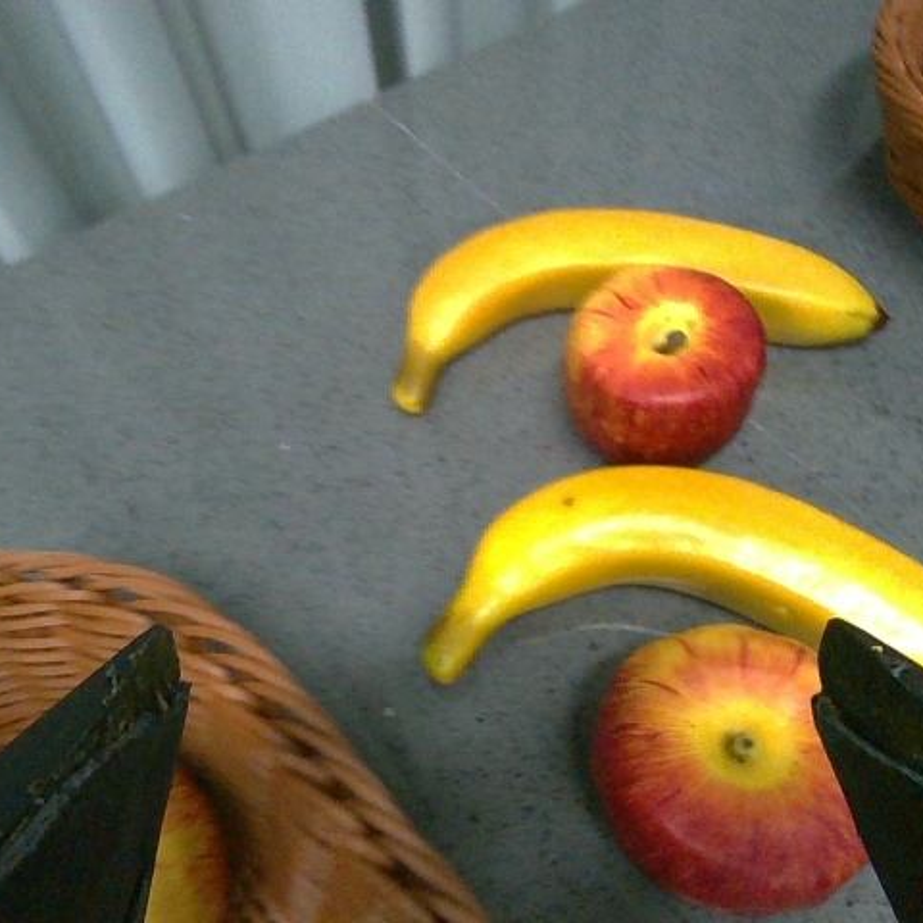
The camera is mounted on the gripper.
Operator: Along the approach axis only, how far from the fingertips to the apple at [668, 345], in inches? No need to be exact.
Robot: 6 inches
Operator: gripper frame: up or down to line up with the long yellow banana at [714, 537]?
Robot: Down
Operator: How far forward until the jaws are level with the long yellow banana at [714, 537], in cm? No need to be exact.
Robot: 12 centimeters
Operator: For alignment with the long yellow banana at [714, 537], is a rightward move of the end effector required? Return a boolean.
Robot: True
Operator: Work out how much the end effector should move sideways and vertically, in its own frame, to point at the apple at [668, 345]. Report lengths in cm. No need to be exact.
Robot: Right: 8 centimeters / down: 2 centimeters
